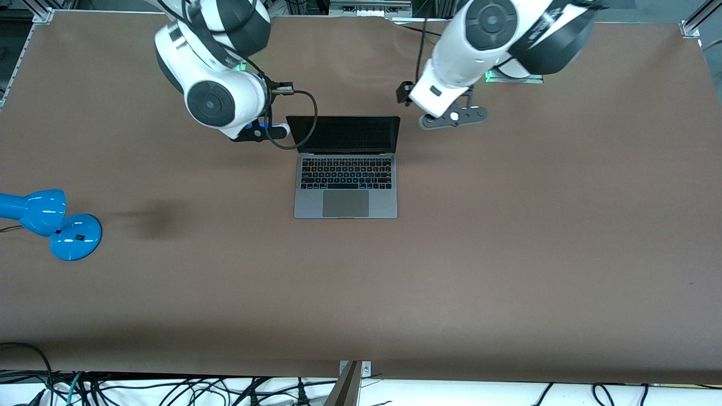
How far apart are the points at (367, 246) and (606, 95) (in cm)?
94.9
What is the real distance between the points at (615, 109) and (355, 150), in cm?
86.8
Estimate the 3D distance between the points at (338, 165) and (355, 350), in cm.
53.6
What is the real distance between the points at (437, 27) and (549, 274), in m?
0.912
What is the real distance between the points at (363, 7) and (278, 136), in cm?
173.5
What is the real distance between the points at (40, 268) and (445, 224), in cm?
117.0
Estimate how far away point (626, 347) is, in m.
0.978
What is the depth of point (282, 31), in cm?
131.2
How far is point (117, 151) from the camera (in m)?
1.162
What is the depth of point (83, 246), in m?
1.047
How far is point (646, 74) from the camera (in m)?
1.258
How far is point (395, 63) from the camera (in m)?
1.246
